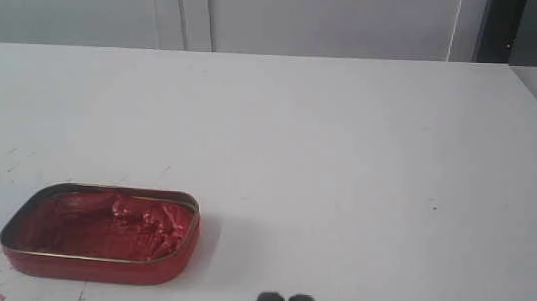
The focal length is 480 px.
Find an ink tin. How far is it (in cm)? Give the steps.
Position in the image: (101, 232)
Edge pixels: (4, 226), (197, 241)
Size in the image = sqrt((197 - 4)^2 + (241 - 226)^2) = 194 px
Real size ≈ 13.4 cm
Depth = focal length * real size / size in the image = 480 * 13.4 / 194 = 33.2 cm
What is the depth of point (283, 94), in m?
0.58
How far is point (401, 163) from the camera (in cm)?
46.0
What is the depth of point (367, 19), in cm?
74.2
